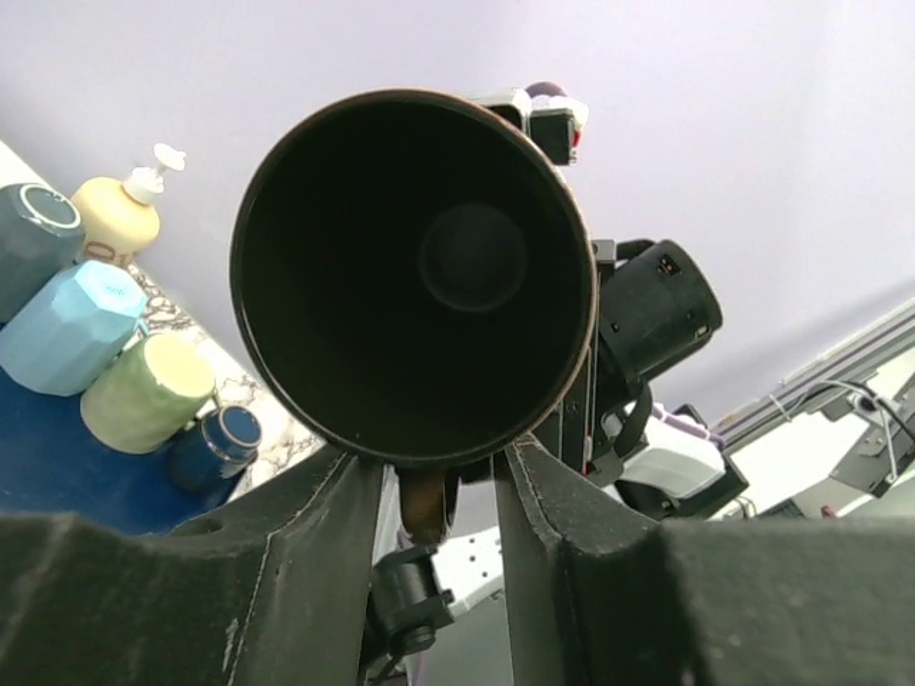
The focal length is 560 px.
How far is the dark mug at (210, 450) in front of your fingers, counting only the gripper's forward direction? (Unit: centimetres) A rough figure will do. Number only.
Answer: 18
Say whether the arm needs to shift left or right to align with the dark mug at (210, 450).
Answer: left
